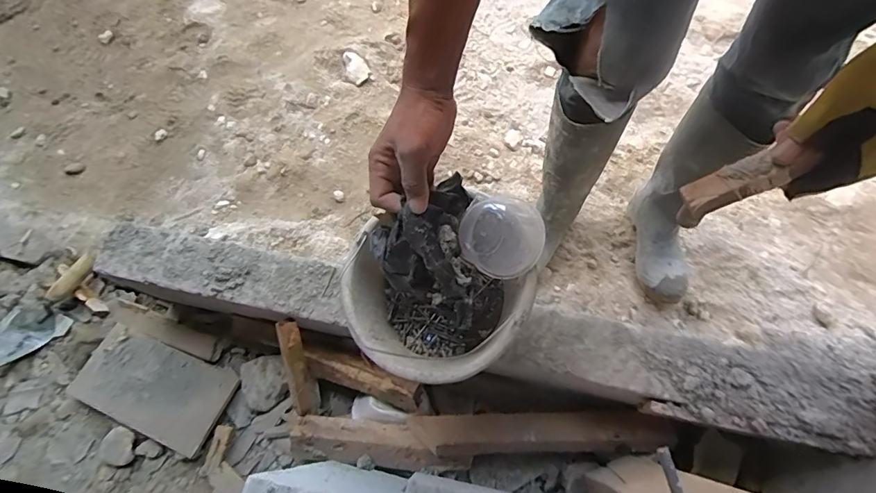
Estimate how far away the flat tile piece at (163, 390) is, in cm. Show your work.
Edges: (92, 352), (219, 418)
Real span ~ 28.6 cm
Span in pixels = sqrt((219 - 92)**2 + (418 - 352)**2) = 143 px
Focal length ~ 450 px
Distance = focal length * real span / span in pixels = 450 * 28.6 / 143 = 90.0 cm
